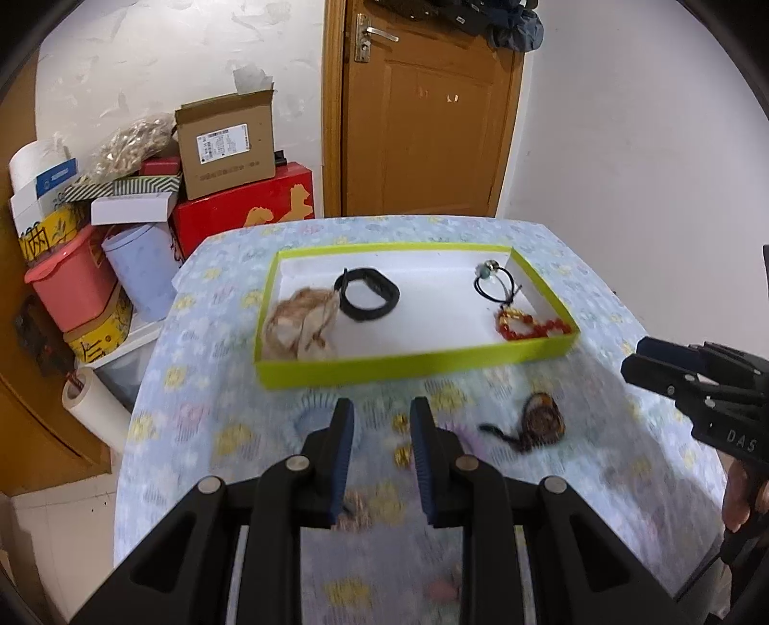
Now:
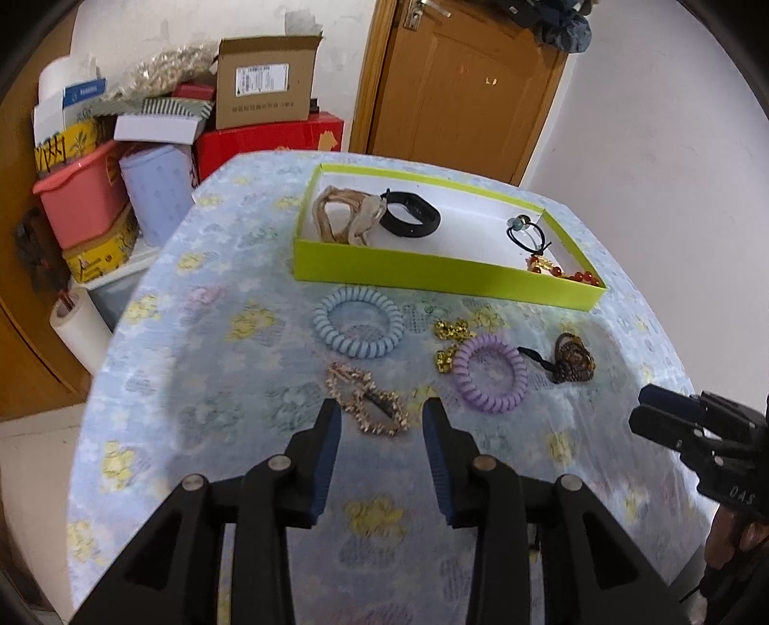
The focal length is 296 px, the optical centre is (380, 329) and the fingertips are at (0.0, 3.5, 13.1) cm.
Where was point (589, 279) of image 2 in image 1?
[561, 325]
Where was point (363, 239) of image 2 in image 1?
[321, 339]
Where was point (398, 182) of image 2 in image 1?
[356, 256]
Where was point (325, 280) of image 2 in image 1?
[292, 387]
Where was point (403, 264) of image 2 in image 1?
[356, 368]
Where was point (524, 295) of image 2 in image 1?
[489, 362]
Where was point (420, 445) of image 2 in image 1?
[382, 535]
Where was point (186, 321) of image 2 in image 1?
[180, 439]
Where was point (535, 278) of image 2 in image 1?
[495, 349]
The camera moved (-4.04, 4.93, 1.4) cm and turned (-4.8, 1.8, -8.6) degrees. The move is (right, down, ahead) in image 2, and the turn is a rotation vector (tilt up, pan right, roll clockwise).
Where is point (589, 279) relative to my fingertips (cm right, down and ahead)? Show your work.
In image 1: (561, 325)
Lens distortion: too large to triangulate
Depth ~ 22.5 cm
Right of the camera ~ 19.9 cm
Down from the camera ~ -4.8 cm
Offset = (right, down, depth) - fingertips = (19.9, -4.8, 22.5) - (0.0, 3.5, 13.1) = (19.9, -8.3, 9.4) cm
Is that point where the fingertips would close? no
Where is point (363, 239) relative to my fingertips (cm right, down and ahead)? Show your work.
In image 1: (321, 339)
Lens distortion: small
Corrected for the turn = (321, 339) rotated by (4.8, -1.8, 8.6) degrees = (312, 305)
Disparity in y = 305 - 239 = 66 px
Pixels from centre = 305 - 329 = -24 px
Depth = (focal length * move down - pixels from centre * move ahead) / disparity = (296 * 4.93 - (-24) * 1.4) / 66 = (1459.28 - (-33.6)) / 66 = 1492.88 / 66 = 22.6 cm
Right of the camera ~ -1.3 cm
Down from the camera ~ -7.2 cm
Offset = (right, down, depth) - fingertips = (-1.3, -7.2, 22.6) - (0.0, 3.5, 13.1) = (-1.3, -10.7, 9.5) cm
Is that point where the fingertips would close? no
